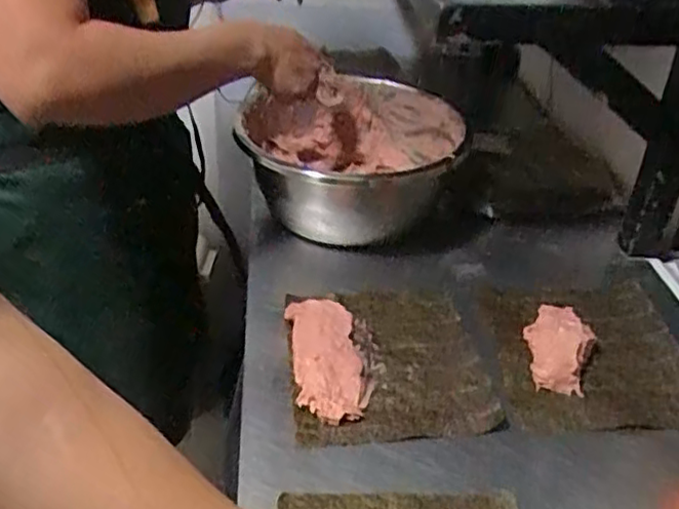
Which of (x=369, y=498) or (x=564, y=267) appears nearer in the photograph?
(x=369, y=498)

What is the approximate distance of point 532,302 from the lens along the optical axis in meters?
0.749

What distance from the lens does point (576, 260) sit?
34.10 inches

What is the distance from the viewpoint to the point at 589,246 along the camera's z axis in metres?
0.835

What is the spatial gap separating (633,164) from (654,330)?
0.170 meters

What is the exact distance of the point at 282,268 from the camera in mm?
912

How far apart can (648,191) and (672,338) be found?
0.154 m

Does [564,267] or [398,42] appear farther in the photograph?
[398,42]

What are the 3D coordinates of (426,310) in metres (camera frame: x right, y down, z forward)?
(0.093, 0.060, 0.732)

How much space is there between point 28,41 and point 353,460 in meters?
0.460

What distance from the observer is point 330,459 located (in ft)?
1.910

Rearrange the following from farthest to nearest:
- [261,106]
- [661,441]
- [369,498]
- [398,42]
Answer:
[398,42]
[261,106]
[661,441]
[369,498]

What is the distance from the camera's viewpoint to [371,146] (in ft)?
3.432

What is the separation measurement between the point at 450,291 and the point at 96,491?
1.917 feet

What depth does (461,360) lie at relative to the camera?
0.682 m

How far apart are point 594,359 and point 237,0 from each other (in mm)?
862

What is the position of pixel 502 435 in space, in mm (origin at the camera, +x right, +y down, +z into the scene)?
(145, 162, 611)

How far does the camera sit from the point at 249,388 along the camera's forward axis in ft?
2.139

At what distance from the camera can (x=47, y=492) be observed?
0.221 metres

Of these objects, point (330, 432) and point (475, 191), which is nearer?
point (330, 432)

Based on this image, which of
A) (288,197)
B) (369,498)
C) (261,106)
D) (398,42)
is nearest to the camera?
(369,498)

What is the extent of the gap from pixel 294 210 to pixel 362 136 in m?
0.270

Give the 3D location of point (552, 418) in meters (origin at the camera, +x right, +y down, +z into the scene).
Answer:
(0.195, 0.150, 0.625)
